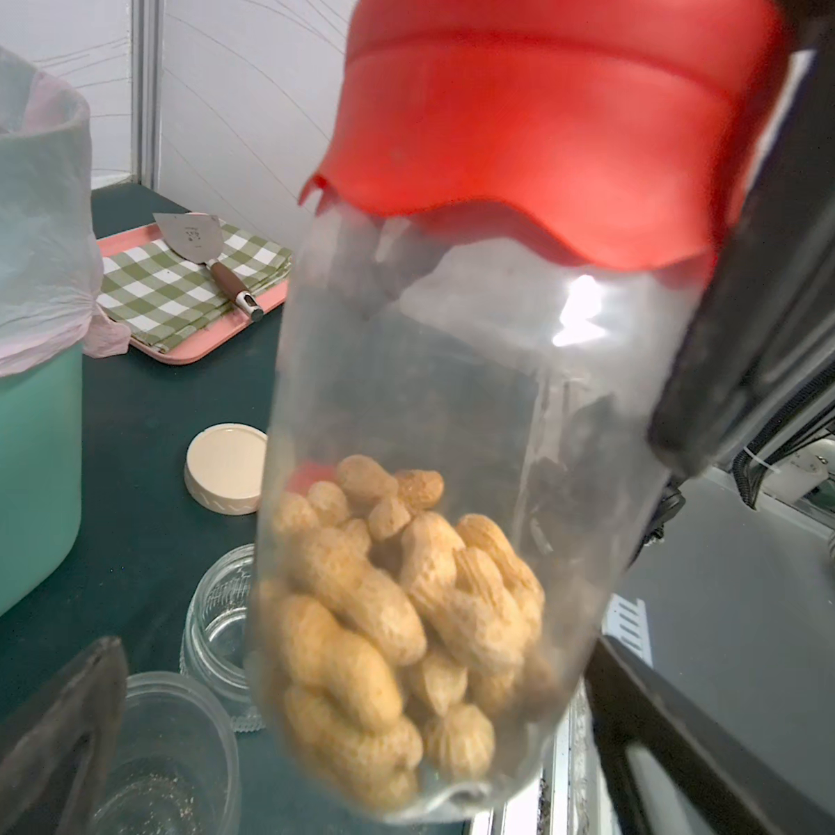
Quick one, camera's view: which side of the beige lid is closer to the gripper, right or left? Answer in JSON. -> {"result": "right"}
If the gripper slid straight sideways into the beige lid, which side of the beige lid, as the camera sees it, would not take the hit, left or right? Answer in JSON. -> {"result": "left"}
